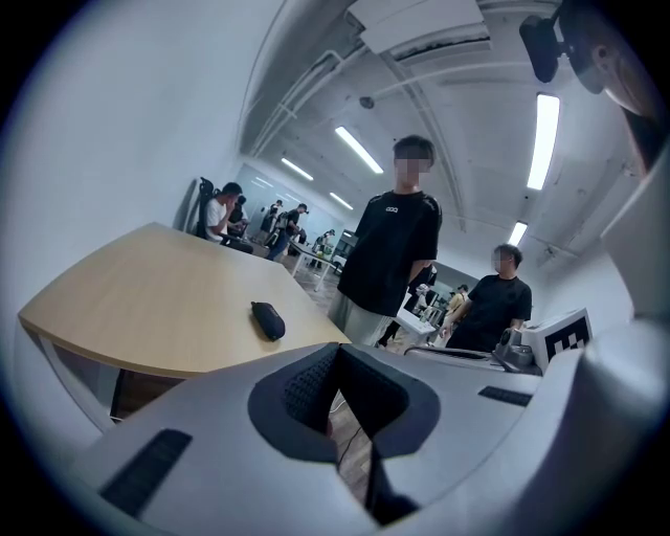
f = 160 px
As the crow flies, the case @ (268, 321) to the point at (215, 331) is 15 cm.
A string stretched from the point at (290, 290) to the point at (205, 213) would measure 134 cm.
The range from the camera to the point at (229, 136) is 161 cm.
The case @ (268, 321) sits 44 cm from the camera.
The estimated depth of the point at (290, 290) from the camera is 88 cm.
